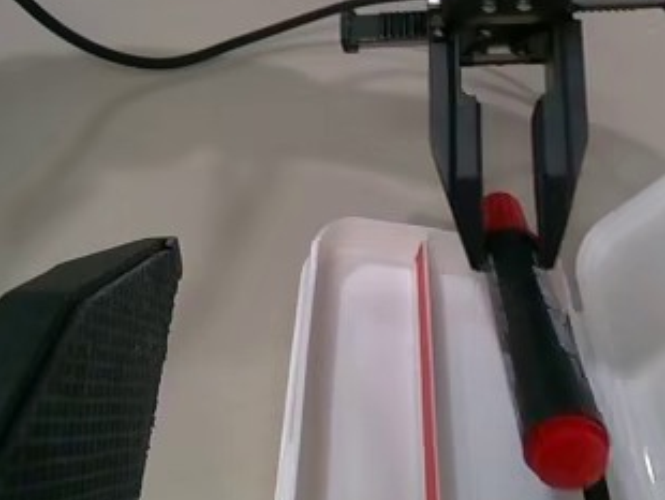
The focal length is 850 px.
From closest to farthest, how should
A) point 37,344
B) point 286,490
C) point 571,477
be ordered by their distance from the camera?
point 37,344 → point 571,477 → point 286,490

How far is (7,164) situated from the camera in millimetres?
304

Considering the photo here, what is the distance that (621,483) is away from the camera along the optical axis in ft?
0.747

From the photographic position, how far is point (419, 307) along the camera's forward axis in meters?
0.282

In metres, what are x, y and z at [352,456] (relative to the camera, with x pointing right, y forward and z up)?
(0.006, 0.240, -0.057)

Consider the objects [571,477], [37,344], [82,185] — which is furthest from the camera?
[82,185]

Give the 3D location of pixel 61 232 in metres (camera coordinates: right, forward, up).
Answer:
(-0.088, 0.282, 0.006)

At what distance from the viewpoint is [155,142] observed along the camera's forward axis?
0.322 m

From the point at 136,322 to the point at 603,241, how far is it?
0.676ft

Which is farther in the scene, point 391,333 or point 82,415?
point 391,333

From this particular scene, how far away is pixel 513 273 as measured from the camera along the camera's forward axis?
227 millimetres

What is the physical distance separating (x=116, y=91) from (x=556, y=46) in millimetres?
182

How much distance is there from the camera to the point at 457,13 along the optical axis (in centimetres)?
23.9

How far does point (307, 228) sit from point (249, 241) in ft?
0.072

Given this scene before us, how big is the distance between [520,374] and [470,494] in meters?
0.062

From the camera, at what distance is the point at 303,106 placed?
0.353 metres

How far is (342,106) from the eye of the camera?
14.05 inches

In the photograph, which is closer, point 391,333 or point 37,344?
point 37,344

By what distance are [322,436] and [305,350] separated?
2.6cm

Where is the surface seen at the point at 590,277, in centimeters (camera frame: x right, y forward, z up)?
(8.3, 26.6, -0.9)

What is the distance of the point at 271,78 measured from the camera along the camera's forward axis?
1.197ft

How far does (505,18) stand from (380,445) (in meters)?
0.127

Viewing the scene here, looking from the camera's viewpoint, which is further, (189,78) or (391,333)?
(189,78)
